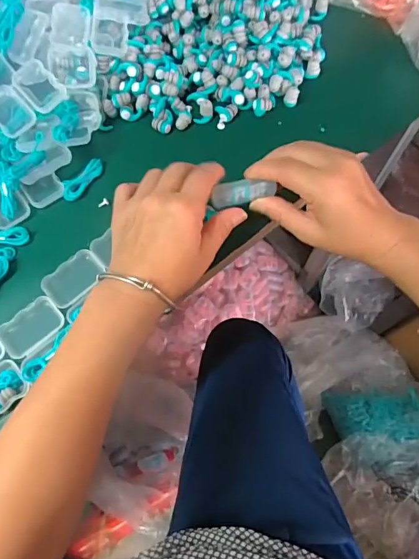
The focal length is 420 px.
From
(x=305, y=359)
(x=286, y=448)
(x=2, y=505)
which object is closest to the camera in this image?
(x=2, y=505)

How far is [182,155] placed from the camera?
1.501ft

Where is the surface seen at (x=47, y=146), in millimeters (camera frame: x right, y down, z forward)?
(-160, -132, 412)

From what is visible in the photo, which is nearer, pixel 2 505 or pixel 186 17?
pixel 2 505

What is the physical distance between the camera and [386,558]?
2.822 ft

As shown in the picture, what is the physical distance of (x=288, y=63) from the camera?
448 mm

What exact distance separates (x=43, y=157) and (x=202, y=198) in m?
0.196

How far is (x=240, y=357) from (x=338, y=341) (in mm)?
576

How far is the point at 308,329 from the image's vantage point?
1.044m

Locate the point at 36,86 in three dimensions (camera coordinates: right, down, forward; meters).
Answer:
(-0.187, -0.208, 0.451)

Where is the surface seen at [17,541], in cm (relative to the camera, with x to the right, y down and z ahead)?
(-10.2, 14.0, 21.5)

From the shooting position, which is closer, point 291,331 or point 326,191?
point 326,191

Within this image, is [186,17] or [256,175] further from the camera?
[186,17]

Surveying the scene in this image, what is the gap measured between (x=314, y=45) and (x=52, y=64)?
0.930 feet

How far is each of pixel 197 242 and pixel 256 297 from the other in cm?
73.1

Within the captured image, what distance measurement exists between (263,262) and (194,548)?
75.0 centimetres

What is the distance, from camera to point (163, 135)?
45.0cm

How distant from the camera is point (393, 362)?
105.1 cm

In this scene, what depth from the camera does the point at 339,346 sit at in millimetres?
1090

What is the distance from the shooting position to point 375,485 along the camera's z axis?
0.872 metres

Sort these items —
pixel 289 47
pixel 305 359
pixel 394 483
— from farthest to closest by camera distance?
pixel 305 359, pixel 394 483, pixel 289 47

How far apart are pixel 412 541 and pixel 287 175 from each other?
0.857 metres

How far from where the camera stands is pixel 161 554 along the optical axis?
38.6 centimetres
